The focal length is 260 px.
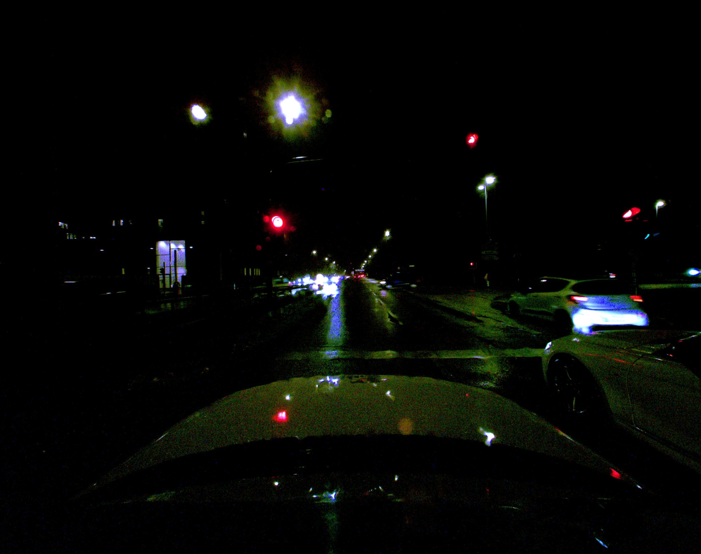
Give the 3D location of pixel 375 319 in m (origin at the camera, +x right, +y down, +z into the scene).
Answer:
(0.73, 1.54, 9.39)

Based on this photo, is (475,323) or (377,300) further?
(377,300)

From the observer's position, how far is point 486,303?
13.3 metres

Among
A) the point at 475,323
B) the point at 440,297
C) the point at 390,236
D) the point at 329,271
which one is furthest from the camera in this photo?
the point at 390,236

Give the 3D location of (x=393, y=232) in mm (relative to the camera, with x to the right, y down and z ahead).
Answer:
(8611, -9549, 58576)

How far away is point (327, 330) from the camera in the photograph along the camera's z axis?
7.62 metres

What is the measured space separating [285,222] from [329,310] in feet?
14.5

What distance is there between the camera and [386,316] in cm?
997

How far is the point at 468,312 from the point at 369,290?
16.1 meters

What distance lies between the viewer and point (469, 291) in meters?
21.1

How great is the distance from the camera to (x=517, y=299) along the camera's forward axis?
29.2 feet

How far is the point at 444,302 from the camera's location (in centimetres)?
1388

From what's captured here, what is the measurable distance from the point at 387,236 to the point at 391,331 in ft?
165

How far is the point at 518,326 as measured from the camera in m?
7.59

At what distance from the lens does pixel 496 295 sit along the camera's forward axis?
17.4 meters

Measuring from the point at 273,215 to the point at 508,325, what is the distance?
8.15m

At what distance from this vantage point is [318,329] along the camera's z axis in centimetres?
784

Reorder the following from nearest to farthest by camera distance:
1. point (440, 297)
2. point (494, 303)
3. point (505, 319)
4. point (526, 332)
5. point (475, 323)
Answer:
point (526, 332)
point (475, 323)
point (505, 319)
point (494, 303)
point (440, 297)

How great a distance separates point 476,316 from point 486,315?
35 centimetres

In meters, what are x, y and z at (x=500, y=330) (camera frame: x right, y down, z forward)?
(3.96, 1.48, 7.18)

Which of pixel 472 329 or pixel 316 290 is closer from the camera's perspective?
pixel 472 329

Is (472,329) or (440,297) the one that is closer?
(472,329)

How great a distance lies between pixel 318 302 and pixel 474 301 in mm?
8503
